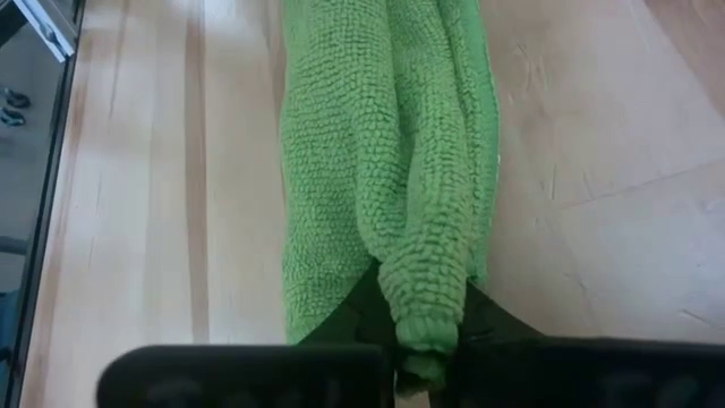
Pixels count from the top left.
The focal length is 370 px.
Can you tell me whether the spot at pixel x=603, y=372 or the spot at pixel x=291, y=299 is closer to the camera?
the spot at pixel x=603, y=372

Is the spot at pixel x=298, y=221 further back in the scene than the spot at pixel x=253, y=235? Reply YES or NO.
NO

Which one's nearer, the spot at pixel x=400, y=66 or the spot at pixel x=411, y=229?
the spot at pixel x=411, y=229

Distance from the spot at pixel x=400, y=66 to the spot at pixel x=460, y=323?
3.3 in

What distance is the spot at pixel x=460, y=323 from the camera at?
2.8 in

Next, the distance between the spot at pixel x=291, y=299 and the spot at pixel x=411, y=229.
1.8 in

